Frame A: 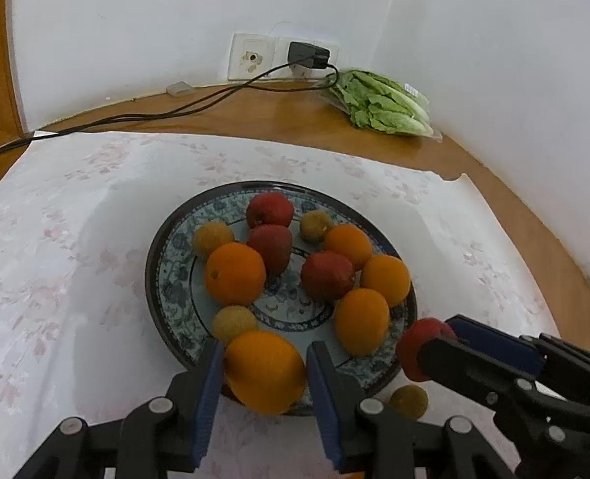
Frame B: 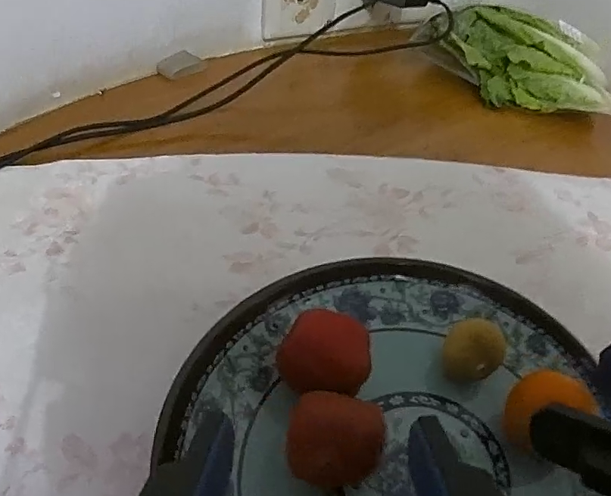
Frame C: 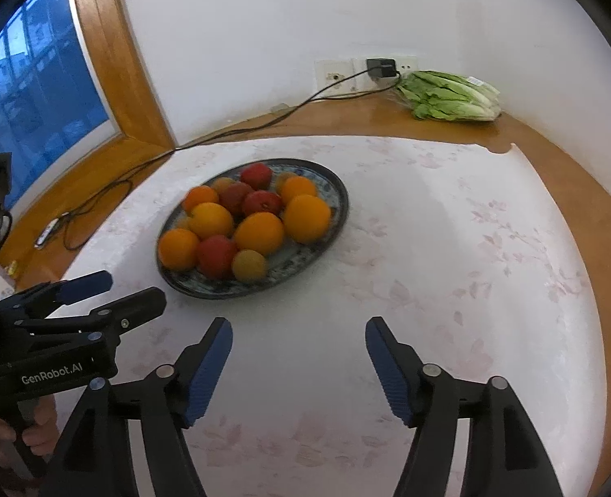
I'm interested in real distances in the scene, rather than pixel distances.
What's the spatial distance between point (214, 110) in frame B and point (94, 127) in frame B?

In the real scene, point (214, 110) in frame B and point (94, 127) in frame B are separated by 3.5 inches, point to point.

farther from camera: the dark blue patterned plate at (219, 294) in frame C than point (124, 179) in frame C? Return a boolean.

False

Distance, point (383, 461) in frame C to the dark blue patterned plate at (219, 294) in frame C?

The direct distance between point (383, 461) in frame C and the dark blue patterned plate at (219, 294) in frame C works out to 5.5 inches.

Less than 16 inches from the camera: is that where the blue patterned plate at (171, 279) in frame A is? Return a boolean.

True

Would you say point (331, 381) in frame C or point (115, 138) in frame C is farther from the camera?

Given point (331, 381) in frame C and point (115, 138) in frame C, the farther one from the lens is point (115, 138) in frame C.

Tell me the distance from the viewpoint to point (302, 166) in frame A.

From where the picture was taken, point (302, 166) in frame A is about 12.4 inches away.

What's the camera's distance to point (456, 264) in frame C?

The camera sees point (456, 264) in frame C at a depth of 6.2 inches.

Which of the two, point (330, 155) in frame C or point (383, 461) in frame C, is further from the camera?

For point (330, 155) in frame C versus point (383, 461) in frame C, the deeper object is point (330, 155) in frame C.

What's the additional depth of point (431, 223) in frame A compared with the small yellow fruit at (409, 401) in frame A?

Behind the small yellow fruit at (409, 401) in frame A, at a greater camera distance, sits point (431, 223) in frame A, by 6.4 inches.

